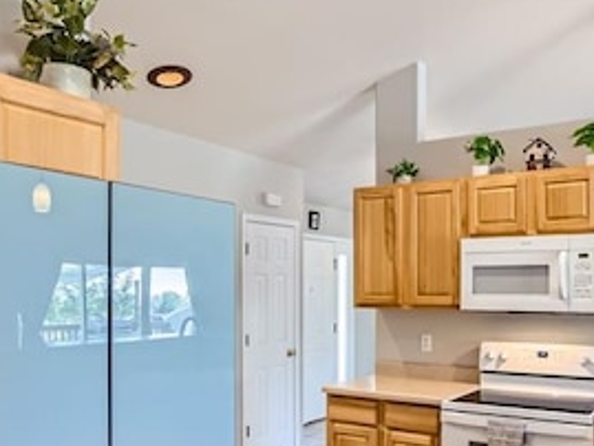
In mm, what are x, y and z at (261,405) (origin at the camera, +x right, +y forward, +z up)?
(-276, 4970, -1560)

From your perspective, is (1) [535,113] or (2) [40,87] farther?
(1) [535,113]

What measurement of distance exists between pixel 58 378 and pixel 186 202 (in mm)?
622

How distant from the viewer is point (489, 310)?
317cm

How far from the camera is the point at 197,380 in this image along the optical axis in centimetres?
185

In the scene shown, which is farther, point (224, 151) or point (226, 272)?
point (224, 151)

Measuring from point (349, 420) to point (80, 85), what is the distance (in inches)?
87.5

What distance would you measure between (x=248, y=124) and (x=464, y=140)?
5.26 ft

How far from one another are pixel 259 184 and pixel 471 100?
1879mm

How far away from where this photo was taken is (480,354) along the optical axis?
3399 millimetres

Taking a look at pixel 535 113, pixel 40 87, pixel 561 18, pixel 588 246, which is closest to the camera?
pixel 40 87

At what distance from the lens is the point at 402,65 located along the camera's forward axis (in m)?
3.92

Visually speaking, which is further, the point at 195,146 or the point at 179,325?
the point at 195,146

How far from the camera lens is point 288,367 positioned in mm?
5293

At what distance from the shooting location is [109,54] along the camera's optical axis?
219cm

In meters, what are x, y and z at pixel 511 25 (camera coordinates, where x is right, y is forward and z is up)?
(1.25, 3.42, 1.12)

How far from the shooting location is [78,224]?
160cm

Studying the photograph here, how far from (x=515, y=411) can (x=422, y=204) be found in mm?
1359

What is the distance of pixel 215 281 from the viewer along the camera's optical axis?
195 cm

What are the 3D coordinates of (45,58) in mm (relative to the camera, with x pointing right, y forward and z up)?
(-781, 2125, 505)

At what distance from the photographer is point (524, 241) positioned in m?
3.03

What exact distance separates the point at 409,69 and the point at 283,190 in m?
1.86

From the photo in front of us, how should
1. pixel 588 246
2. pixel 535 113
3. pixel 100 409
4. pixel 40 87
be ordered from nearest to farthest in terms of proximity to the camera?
pixel 100 409 → pixel 40 87 → pixel 588 246 → pixel 535 113
